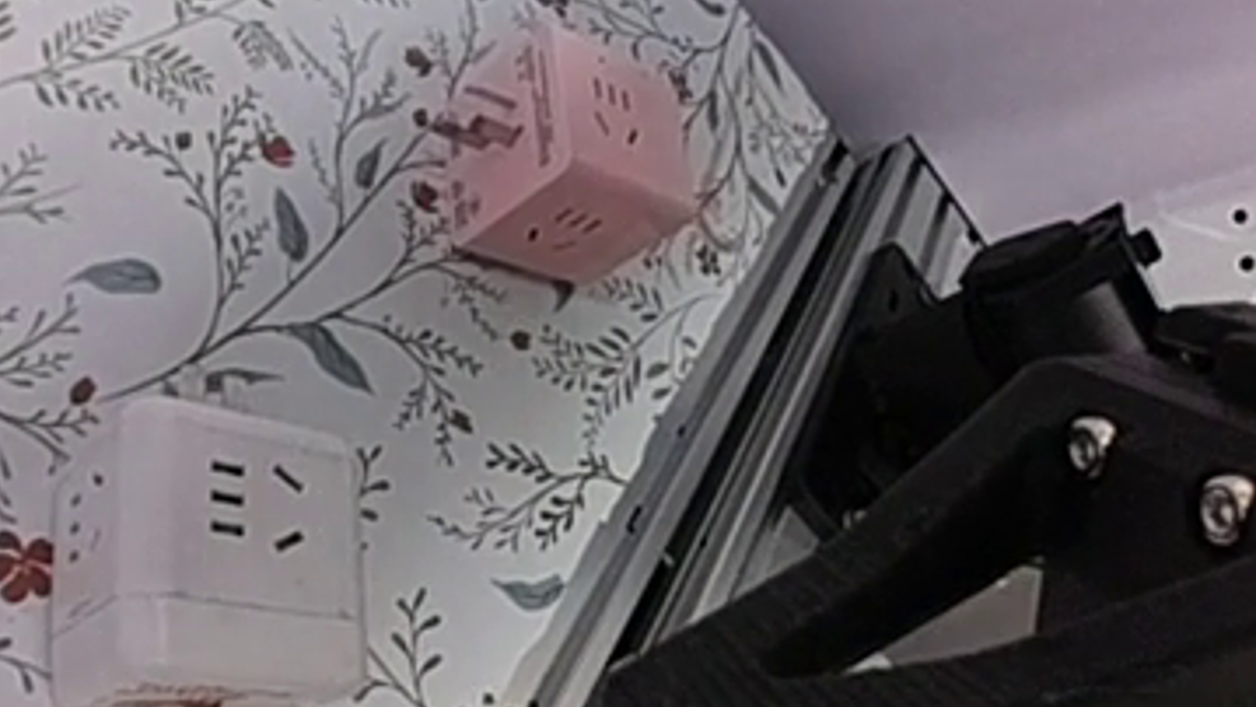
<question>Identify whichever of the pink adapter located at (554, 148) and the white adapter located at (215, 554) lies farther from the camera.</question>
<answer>pink adapter</answer>
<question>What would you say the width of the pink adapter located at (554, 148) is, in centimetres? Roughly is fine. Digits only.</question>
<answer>8</answer>
